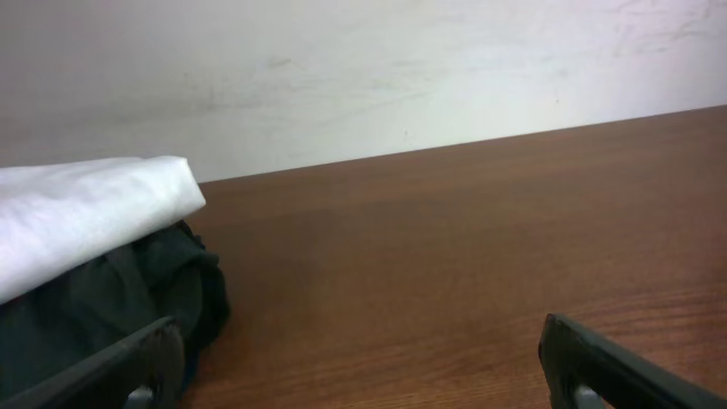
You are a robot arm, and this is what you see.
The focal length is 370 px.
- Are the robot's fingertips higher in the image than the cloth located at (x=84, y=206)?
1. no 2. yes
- 1
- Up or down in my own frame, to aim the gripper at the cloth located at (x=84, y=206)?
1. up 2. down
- 2
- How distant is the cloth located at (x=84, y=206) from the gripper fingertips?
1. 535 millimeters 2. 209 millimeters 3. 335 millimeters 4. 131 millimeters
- 2
